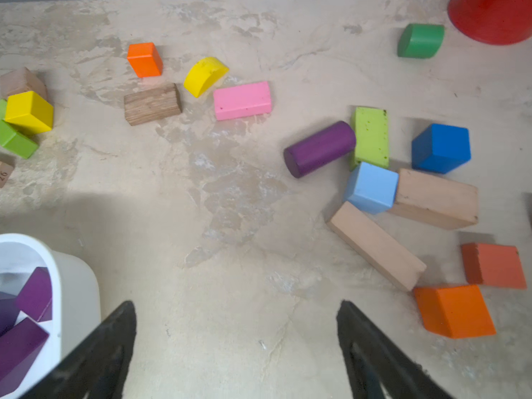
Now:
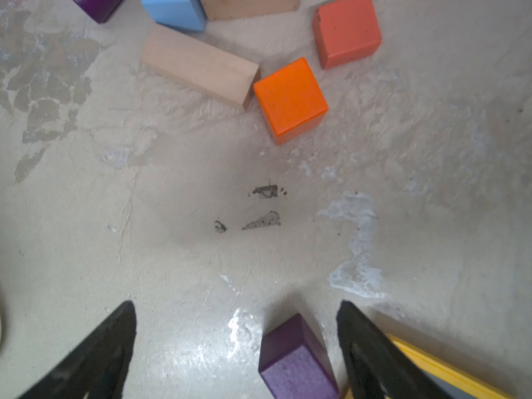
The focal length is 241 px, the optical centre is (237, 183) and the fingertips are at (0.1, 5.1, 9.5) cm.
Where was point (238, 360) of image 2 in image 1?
out of view
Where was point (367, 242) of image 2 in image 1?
out of view
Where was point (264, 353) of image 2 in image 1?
out of view
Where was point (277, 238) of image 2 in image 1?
out of view
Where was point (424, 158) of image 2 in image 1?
out of view
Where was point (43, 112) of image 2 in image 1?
[227, 219]
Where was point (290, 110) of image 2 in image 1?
[464, 322]
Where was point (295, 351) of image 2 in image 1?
out of view
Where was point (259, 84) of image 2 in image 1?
[441, 291]
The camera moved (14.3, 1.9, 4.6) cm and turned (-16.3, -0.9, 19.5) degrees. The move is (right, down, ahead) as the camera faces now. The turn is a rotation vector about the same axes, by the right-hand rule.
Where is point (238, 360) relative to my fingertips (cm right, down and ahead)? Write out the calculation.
In image 1: out of view, so can't triangulate
Depth ~ 15.6 cm
Right of the camera ~ 0.1 cm
Down from the camera ~ 10.7 cm
From the fingertips = (right, down, depth) - fingertips = (0.1, 10.7, 15.6) - (0.1, 5.1, 9.5) = (0.0, 5.6, 6.1) cm
Between the fingers? no
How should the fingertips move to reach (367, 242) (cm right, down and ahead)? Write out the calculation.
In image 1: out of view, so can't triangulate
Depth ~ 14.5 cm
Right of the camera ~ 7.9 cm
Down from the camera ~ 3.3 cm
From the fingertips = (right, down, depth) - fingertips = (7.9, 3.3, 14.5) - (0.1, 5.1, 9.5) = (7.8, -1.8, 5.0) cm
Between the fingers? no
